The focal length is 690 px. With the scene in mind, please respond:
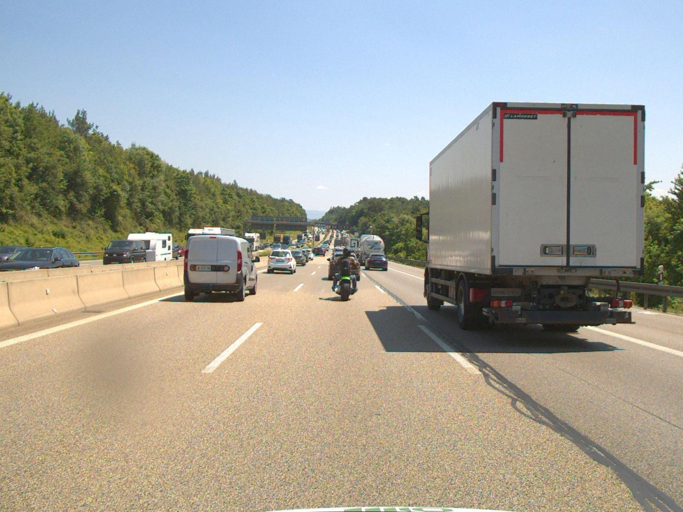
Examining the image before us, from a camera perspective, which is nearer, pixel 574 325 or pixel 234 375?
pixel 234 375

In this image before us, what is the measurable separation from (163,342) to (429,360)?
449 cm

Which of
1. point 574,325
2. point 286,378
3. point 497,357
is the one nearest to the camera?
point 286,378

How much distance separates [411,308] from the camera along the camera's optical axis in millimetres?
19138

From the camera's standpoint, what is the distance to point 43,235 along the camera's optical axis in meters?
77.3

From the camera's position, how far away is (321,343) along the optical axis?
11.4 m

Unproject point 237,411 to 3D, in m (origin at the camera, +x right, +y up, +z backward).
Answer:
(-1.00, -1.43, -6.67)

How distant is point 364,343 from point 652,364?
445 centimetres

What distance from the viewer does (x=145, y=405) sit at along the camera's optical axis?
268 inches

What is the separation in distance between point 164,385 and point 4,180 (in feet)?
222

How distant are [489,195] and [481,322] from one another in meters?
2.83

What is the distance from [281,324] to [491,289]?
171 inches

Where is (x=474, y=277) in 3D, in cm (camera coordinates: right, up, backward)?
(258, -40, -1338)

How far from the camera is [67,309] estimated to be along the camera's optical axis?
15588mm

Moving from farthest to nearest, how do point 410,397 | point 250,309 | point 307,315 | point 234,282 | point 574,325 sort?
point 234,282, point 250,309, point 307,315, point 574,325, point 410,397

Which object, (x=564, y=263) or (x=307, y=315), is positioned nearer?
(x=564, y=263)

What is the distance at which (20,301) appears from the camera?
13.7 m

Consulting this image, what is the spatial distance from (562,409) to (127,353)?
6.32 m

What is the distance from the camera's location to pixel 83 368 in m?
8.91

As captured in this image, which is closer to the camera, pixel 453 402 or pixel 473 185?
pixel 453 402

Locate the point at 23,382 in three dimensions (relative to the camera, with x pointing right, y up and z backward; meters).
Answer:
(-3.65, -1.38, -8.03)

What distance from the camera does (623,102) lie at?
1084 centimetres

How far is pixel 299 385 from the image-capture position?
308 inches
